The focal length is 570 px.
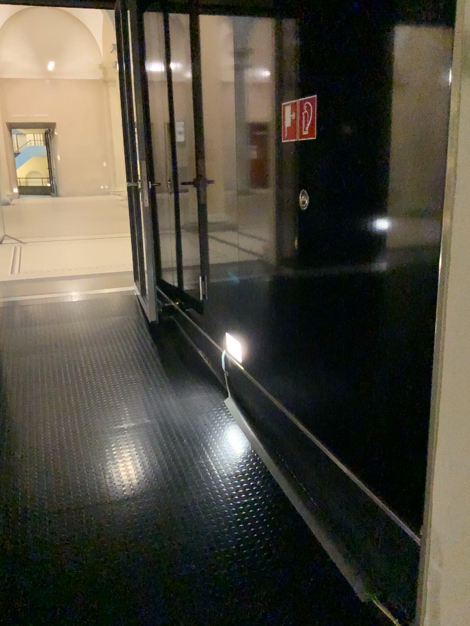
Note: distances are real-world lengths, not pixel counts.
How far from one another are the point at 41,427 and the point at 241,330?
119 centimetres

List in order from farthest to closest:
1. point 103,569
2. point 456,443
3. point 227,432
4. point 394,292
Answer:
point 227,432 > point 103,569 > point 394,292 > point 456,443

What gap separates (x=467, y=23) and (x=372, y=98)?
399 mm

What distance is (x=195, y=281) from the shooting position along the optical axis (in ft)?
14.8

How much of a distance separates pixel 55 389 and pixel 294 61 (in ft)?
7.68

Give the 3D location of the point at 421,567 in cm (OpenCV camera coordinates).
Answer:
(56, 77, 174)

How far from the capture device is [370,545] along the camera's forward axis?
6.63ft

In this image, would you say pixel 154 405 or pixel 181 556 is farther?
pixel 154 405

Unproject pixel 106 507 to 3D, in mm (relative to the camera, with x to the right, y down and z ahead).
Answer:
(-533, 809, 2382)

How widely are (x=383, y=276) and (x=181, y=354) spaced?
2.47m

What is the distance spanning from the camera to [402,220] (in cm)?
162

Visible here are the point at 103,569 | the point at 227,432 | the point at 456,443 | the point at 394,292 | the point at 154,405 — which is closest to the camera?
the point at 456,443

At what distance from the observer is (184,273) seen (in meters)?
4.60

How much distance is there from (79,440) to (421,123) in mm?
2192

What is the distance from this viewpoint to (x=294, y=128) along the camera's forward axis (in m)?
2.16

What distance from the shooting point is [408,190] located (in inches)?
62.2

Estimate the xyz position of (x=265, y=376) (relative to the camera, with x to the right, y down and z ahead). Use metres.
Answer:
(0.16, 0.32, 2.93)

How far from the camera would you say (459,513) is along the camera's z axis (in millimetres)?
1574

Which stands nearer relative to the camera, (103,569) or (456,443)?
(456,443)

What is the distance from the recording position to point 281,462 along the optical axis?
2.69m

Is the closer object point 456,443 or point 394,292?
point 456,443

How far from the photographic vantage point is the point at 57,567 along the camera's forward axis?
2077 mm

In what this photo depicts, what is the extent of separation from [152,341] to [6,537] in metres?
2.22
